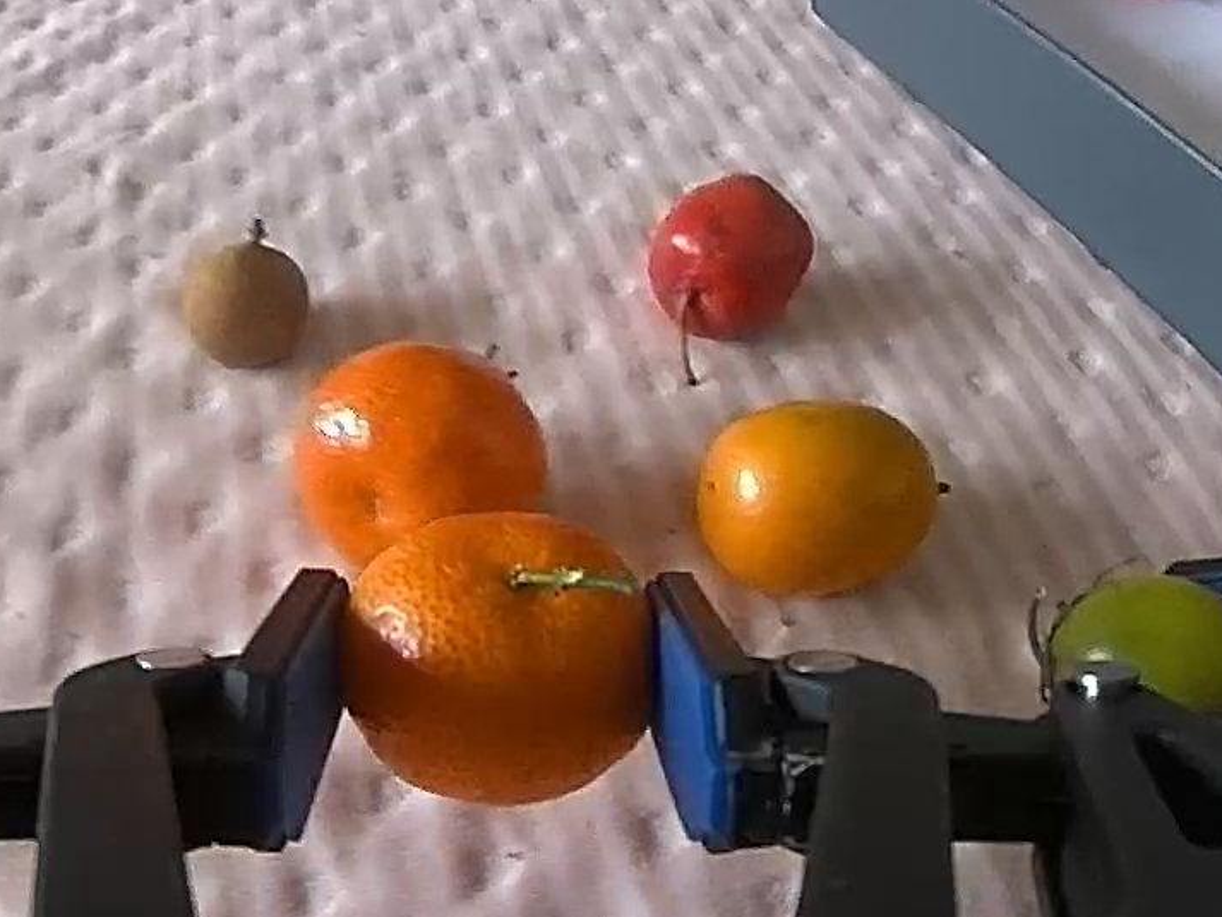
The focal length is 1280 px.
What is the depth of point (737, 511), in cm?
19.5
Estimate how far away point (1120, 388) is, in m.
0.24
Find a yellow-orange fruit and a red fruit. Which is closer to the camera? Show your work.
Yellow-orange fruit: pixel (813, 496), depth ≈ 19.2 cm
Red fruit: pixel (730, 254), depth ≈ 24.2 cm
Comparison: 19.2 < 24.2
Answer: yellow-orange fruit
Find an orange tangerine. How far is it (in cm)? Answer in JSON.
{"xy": [496, 653], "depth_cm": 13.7}
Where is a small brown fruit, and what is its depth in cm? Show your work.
Pixel: (240, 299)
Edge pixels: (215, 248), (281, 366)
Apparent size = sqrt((281 - 215)^2 + (366 - 248)^2) = 135 px
Physical size ≈ 2.7 cm
Depth = focal length * physical size / apparent size = 1280 * 2.7 / 135 = 25.6 cm
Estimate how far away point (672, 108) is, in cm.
32.8
